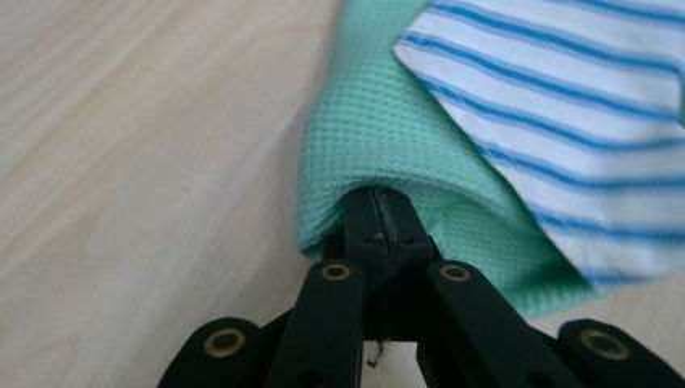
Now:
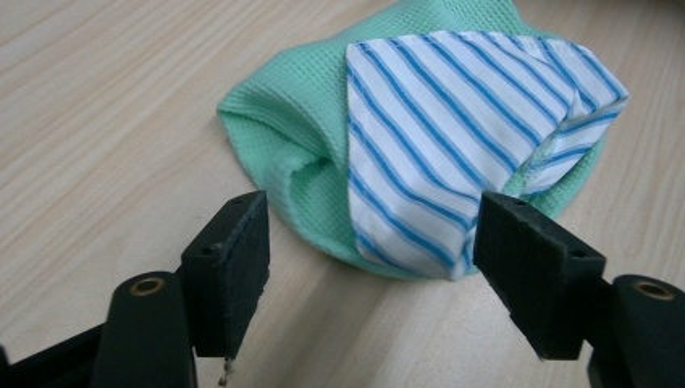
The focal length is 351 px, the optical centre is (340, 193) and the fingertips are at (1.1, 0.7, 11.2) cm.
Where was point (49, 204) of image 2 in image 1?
[4, 172]
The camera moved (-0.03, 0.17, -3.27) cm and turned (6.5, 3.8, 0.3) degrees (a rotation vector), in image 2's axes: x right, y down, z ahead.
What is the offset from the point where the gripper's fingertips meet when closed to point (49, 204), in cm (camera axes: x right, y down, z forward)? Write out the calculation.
In image 1: (4, 172)
Lens distortion: small
With the camera's turn undone = (4, 172) rotated by (-6.5, -3.8, -0.3) degrees = (-44, 214)
Disparity in x = -44 − 49 = -93 px
Pixels from centre = -44 − 340 = -384 px
Depth = (focal length × move right − pixels from centre × move ahead) ÷ disparity = (351 × (-0.03) − (-384) × (-3.27)) ÷ (-93) = (-10.53 − 1255.68) ÷ (-93) = -1266.21 ÷ (-93) = 13.6 cm
Right of the camera = (x − centre x) × depth ÷ focal length = (49 − 340) × 13.6 ÷ 351 = -11.3 cm
Down from the camera = (y − centre y) × depth ÷ focal length = (204 − 193) × 13.6 ÷ 351 = 0.4 cm
Offset = (right, down, depth) − fingertips = (-11.3, 0.4, 13.6) − (1.1, 0.7, 11.2) = (-12.4, -0.3, 2.4) cm
Between the fingers? no
